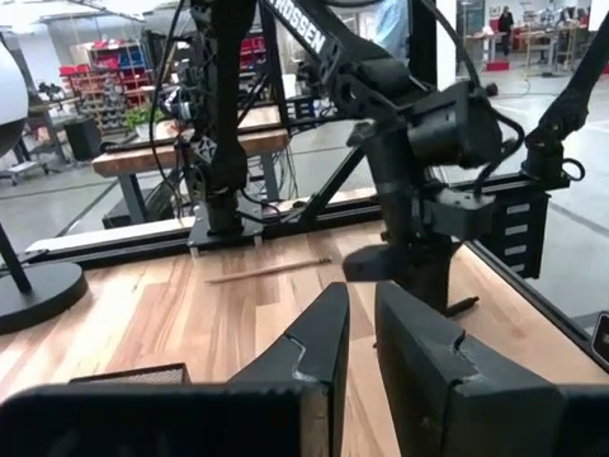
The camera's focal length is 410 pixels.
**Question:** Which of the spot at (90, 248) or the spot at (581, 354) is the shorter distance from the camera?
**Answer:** Going with the spot at (581, 354).

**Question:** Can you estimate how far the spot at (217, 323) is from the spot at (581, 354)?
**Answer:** I'd say 0.400 m.

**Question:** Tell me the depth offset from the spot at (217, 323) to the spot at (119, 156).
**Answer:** It's 1.199 m farther away.

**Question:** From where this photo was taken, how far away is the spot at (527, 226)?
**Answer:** It's 0.754 m away.

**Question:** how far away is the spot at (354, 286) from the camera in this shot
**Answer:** Close to 0.549 m.

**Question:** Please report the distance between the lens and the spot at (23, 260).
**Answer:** The camera is 0.747 m from the spot at (23, 260).

